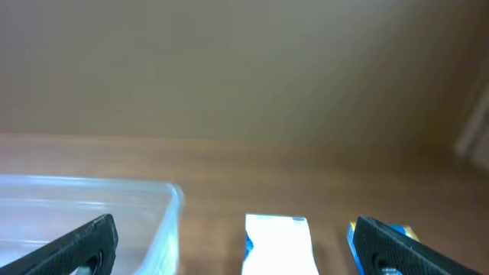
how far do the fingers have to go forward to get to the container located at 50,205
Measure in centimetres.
24
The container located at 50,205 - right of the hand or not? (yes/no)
no
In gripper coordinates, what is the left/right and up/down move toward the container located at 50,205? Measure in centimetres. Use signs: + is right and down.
(-31, 19)
